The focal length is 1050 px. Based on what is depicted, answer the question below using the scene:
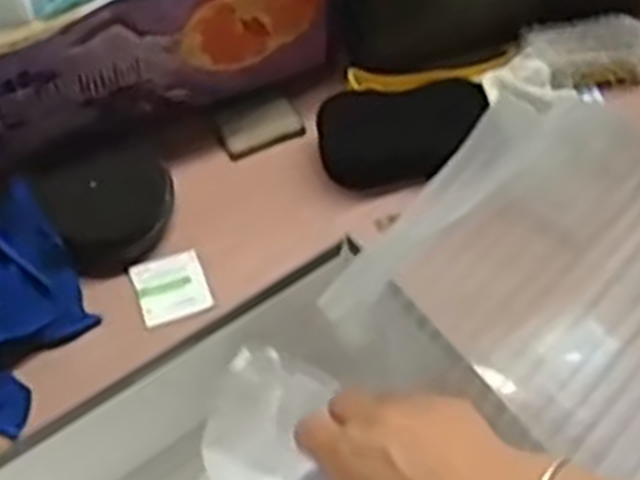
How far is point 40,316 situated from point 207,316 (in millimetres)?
100

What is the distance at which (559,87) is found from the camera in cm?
77.4

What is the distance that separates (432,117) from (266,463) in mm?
274

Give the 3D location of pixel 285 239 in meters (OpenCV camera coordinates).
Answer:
(-0.023, -0.001, 0.703)

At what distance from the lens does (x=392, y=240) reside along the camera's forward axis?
562 mm

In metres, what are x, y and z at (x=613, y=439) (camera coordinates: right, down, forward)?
(0.149, 0.101, 0.532)

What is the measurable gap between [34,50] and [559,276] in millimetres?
336

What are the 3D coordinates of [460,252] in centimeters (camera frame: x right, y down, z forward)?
(7.3, 0.6, 54.8)

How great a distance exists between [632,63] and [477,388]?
352mm

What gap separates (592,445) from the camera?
54.1 cm

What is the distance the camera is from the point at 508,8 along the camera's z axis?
29.90 inches

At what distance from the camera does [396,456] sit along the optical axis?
48.1 centimetres

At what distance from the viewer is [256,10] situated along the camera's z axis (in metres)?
0.692

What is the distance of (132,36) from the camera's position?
2.145 ft

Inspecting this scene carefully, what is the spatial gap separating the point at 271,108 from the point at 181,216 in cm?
10.5

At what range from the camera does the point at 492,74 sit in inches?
29.15

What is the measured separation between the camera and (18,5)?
61.2cm

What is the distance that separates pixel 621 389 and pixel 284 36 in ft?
1.122
